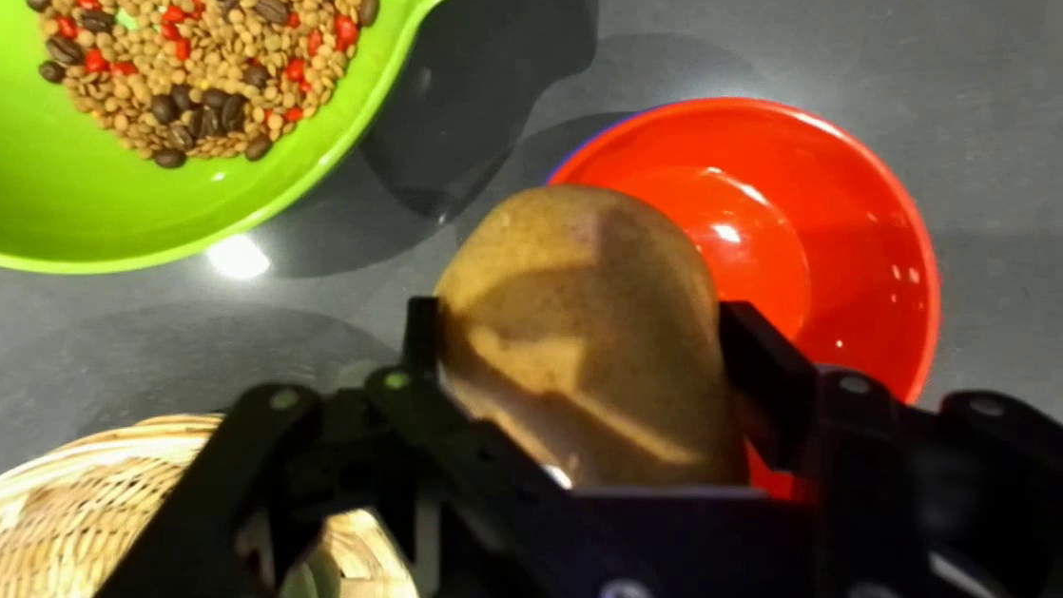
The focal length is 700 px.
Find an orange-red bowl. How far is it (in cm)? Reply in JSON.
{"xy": [853, 226], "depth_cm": 23.9}
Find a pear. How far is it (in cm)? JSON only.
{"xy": [577, 301], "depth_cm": 14.4}
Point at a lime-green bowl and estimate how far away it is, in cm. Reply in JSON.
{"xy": [35, 168], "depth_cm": 23.2}
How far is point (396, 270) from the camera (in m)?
0.28
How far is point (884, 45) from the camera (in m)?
0.27
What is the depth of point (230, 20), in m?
0.24
